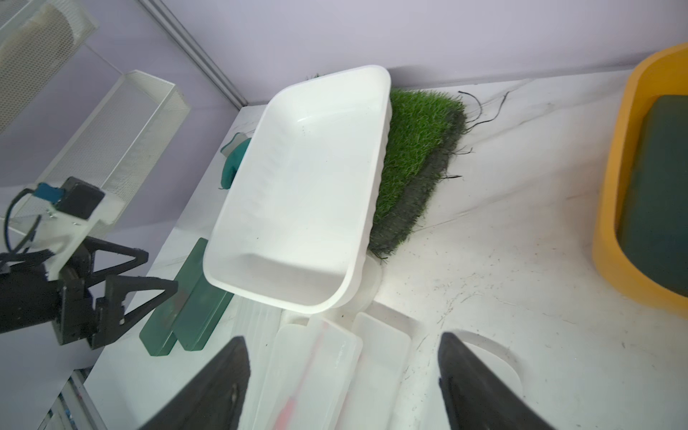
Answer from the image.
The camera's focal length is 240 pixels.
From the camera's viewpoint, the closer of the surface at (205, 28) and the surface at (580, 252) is the surface at (580, 252).
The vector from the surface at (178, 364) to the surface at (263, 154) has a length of 37.6 centimetres.
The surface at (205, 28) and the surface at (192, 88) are 14.6 centimetres apart.
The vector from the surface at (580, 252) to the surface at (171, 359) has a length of 61.9 centimetres.
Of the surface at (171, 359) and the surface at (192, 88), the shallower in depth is the surface at (171, 359).
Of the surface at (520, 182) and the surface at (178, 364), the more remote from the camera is the surface at (178, 364).
